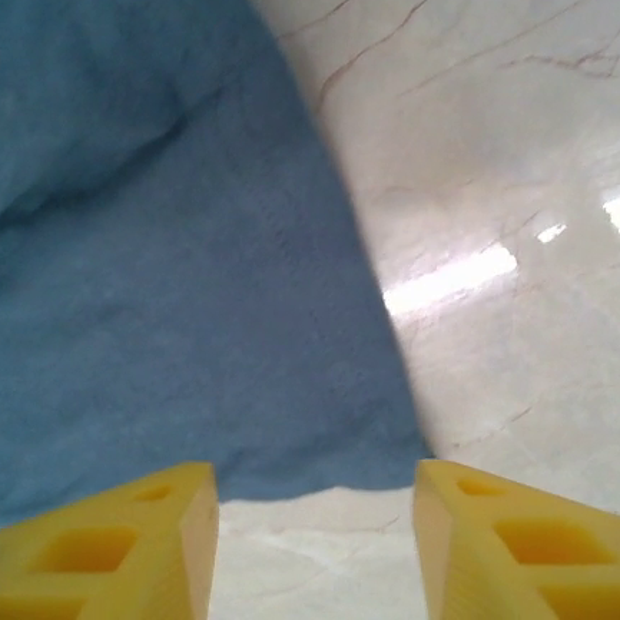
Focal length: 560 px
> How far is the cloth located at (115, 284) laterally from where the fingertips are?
Left: 5.2 centimeters.
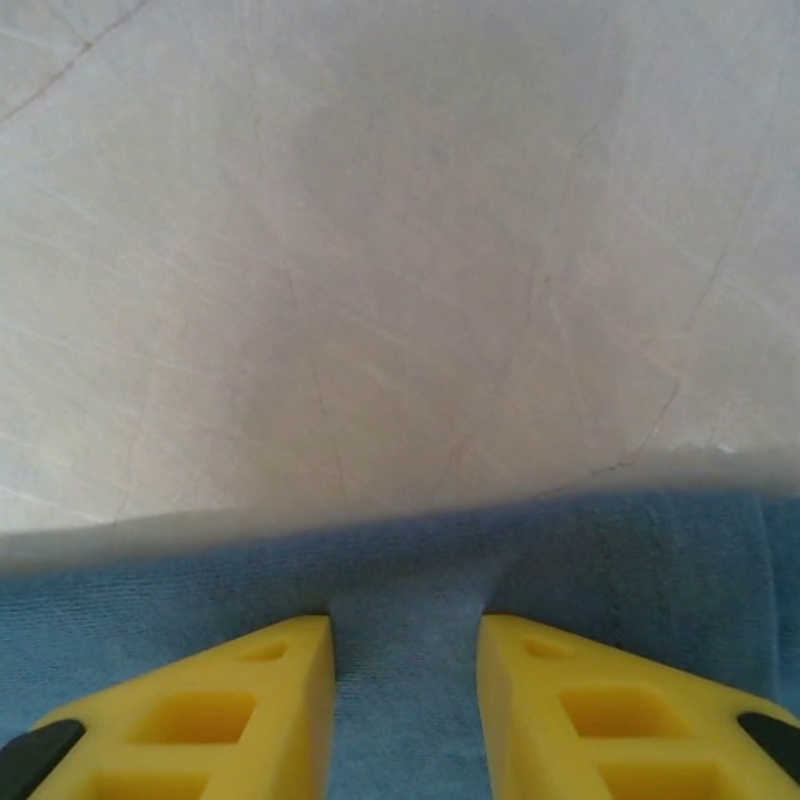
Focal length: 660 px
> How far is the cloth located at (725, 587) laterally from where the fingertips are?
Right: 4.0 centimeters.
